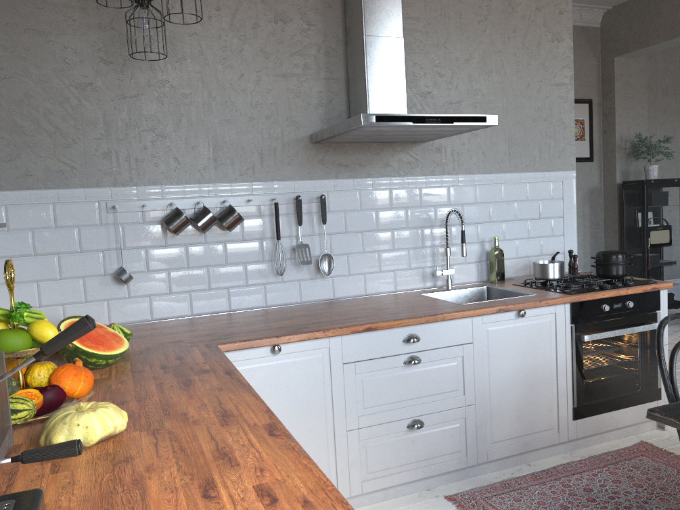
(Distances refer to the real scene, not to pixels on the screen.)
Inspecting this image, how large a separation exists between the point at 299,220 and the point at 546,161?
5.70 feet

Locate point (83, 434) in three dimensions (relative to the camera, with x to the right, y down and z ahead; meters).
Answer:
(-0.57, 0.40, 1.35)

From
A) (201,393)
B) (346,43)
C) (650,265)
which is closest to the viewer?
(201,393)

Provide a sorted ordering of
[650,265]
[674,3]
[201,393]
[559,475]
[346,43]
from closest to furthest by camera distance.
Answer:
[201,393], [559,475], [346,43], [674,3], [650,265]

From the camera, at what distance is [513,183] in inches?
146

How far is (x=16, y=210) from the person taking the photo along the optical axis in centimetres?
276

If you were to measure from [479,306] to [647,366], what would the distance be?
1141mm

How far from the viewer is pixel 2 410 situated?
53.5 inches

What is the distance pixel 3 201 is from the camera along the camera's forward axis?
274 cm

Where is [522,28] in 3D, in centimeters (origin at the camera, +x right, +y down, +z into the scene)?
(114, -142, 371)

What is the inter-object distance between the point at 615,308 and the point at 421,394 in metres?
1.20

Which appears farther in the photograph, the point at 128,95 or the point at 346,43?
the point at 346,43

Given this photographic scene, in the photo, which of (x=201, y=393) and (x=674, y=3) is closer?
(x=201, y=393)

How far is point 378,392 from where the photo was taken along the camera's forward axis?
2.67 meters

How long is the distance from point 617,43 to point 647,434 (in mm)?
4491

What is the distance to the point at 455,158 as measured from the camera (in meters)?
3.59

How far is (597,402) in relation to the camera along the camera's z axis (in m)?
3.12

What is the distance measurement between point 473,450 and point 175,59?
7.91 ft

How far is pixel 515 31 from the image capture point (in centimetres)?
369

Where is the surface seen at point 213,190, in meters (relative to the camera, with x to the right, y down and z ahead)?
(-0.64, -0.33, 3.06)

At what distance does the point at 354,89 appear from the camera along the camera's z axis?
320cm

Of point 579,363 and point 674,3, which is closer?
point 579,363

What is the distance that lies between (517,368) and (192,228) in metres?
1.76
